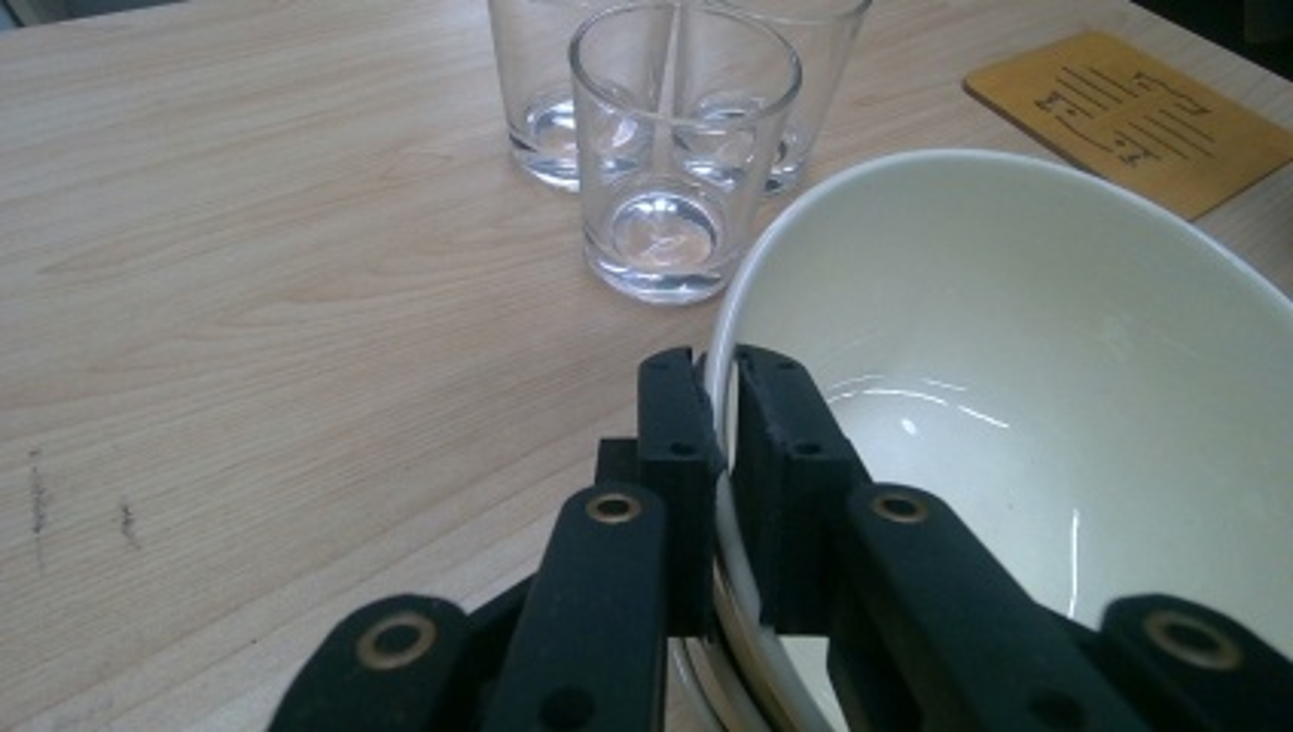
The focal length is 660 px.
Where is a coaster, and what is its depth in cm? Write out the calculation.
Pixel: (1111, 108)
Edges: (1015, 58), (1249, 182)
Size in the image = √((1249 - 1015)² + (182 - 58)²) = 265 px
True size ≈ 13.7 cm
Distance = focal length · true size / size in the image = 660 · 13.7 / 265 = 34.1 cm
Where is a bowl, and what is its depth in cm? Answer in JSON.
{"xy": [1062, 358], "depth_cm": 16.3}
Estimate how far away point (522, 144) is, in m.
0.282
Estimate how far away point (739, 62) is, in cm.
23.3
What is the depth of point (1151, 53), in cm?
41.4
